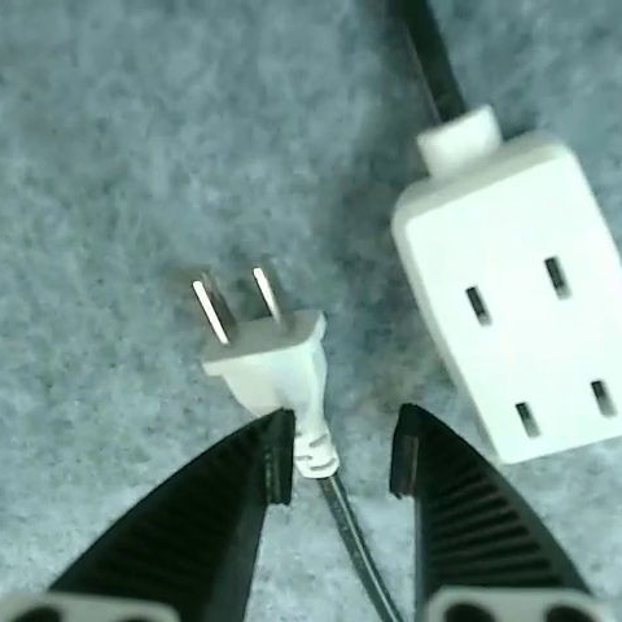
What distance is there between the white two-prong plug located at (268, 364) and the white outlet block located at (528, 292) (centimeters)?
5.1 cm.

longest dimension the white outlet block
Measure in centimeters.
5.8 cm.

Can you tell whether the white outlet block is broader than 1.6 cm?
Yes.

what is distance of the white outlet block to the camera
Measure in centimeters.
9.0 cm.

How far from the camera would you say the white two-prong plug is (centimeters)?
11.4 cm.

